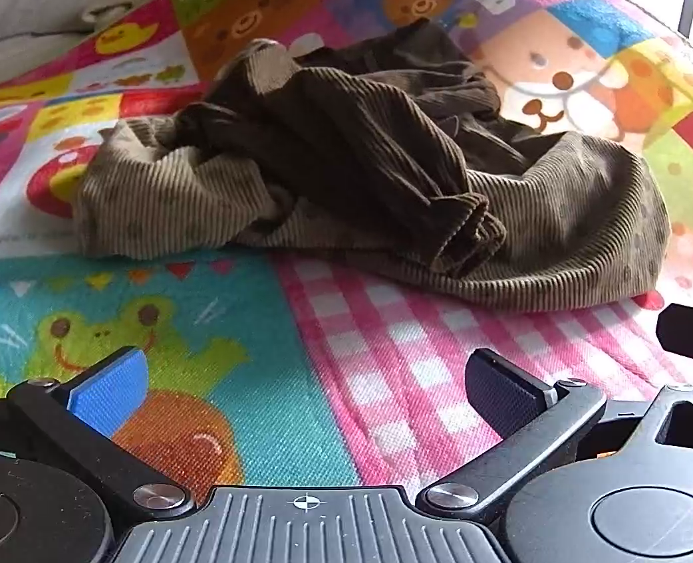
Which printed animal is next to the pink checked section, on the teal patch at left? frog
What's the distance from my viewpoint to the surface at (192, 300)? (in m) 0.239 metres
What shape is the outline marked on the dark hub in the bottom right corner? round, like a circle
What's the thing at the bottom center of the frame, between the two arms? ridged grey gripper body
